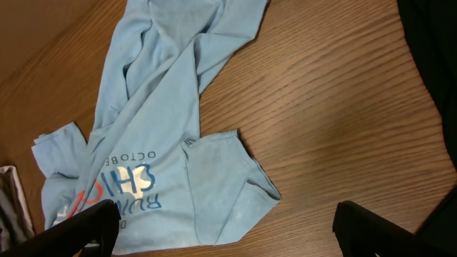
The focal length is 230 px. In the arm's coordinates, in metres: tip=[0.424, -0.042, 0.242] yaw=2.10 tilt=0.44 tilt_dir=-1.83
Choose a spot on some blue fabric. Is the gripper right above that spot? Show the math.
Blue fabric: at (193, 192)
Spot straight below the gripper: (282, 132)
Offset right in the picture ≈ -0.143 m
Offset up in the picture ≈ -0.110 m
Picture right, in the arm's axes = (cos(yaw), sin(yaw)) = (cos(2.10), sin(2.10)) = (-0.505, 0.863)
Picture up, in the arm's axes = (-sin(yaw), cos(yaw)) = (-0.863, -0.505)
Move = offset right × picture right + offset up × picture up = -0.143 × (-0.505, 0.863) + (-0.110) × (-0.863, -0.505) = (0.167, -0.068) m
Target = tip + move = (0.424, -0.042) + (0.167, -0.068) = (0.591, -0.110) m
Distance to move = √(0.167² + (-0.068)²) = 0.180 m
Lined up (within 0.02 m)? 0.180 ≥ 0.02, so no
